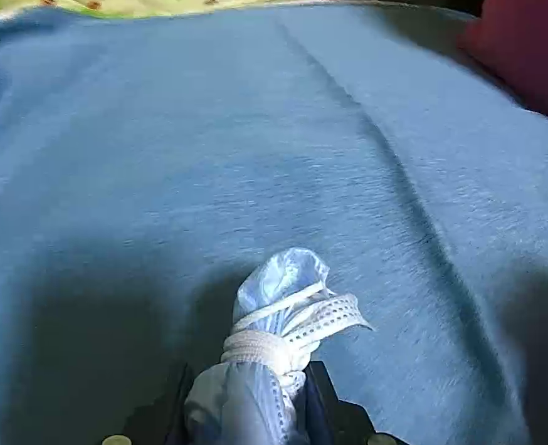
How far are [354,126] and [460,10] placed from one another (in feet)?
1.668

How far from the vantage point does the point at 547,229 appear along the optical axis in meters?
0.187

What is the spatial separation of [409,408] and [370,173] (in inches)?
4.97

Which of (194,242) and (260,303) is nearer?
(260,303)

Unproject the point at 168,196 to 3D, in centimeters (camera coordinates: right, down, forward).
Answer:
(-5.8, -1.5, 20.9)

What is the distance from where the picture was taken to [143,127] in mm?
256

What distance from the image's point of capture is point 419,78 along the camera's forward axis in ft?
1.006

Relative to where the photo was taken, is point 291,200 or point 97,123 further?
point 97,123

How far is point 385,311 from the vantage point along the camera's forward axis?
159 mm

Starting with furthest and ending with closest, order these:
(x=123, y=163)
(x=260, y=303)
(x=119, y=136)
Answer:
(x=119, y=136) > (x=123, y=163) > (x=260, y=303)

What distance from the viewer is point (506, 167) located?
0.728ft

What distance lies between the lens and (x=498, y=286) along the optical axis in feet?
0.527

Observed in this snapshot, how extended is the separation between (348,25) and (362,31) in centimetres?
2.4

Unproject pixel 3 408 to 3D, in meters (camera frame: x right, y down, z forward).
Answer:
(-0.124, 0.082, 0.129)

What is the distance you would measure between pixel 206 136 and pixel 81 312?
135mm

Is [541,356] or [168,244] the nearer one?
[541,356]

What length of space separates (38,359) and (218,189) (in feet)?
0.423

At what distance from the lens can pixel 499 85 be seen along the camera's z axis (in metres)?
0.319

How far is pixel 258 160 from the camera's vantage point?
0.224 meters

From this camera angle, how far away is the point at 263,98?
0.271 m

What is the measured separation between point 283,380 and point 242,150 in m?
0.157

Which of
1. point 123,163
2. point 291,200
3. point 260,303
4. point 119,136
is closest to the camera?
point 260,303

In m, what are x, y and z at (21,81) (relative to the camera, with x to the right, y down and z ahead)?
(-0.245, -0.150, 0.305)
